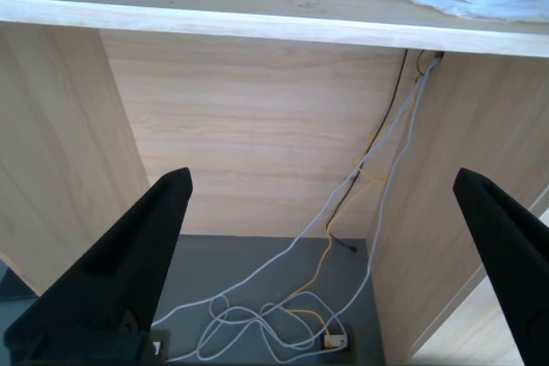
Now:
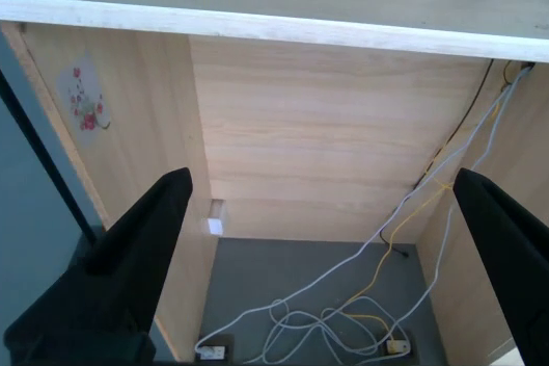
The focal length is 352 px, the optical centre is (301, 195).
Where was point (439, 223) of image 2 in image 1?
[380, 217]
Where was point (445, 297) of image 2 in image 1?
[384, 292]
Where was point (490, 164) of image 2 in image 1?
[414, 157]
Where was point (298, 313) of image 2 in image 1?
[238, 308]
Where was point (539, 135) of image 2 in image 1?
[446, 125]
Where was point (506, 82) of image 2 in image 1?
[420, 73]
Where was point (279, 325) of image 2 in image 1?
[217, 321]
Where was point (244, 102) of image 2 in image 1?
[166, 96]
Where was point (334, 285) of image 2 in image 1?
[278, 280]
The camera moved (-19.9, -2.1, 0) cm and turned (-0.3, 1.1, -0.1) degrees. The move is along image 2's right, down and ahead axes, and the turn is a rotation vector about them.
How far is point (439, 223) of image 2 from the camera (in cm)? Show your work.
Match in image 1: (380, 217)
Lens distortion: small
Without the rotation = (380, 217) rotated by (0.3, -1.1, 0.1) degrees = (373, 215)
Shift in x = 373 - 439 = -66 px
Pixels from centre = 373 - 301 = 72 px
Depth = (focal length * move right - pixels from centre * move ahead) / shift = (352 * (-19.9) - 72 * 0) / (-66) = (-7004.8 - 0) / (-66) = -7004.8 / (-66) = 106.1 cm
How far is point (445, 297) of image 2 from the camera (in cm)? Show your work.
Match in image 1: (384, 292)
Lens distortion: small
Without the rotation = (384, 292) rotated by (0.3, -1.1, 0.1) degrees = (377, 290)
Shift in x = 377 - 445 = -68 px
Pixels from centre = 377 - 301 = 76 px
Depth = (focal length * move right - pixels from centre * move ahead) / shift = (352 * (-19.9) - 76 * 0) / (-68) = (-7004.8 - 0) / (-68) = -7004.8 / (-68) = 103.0 cm
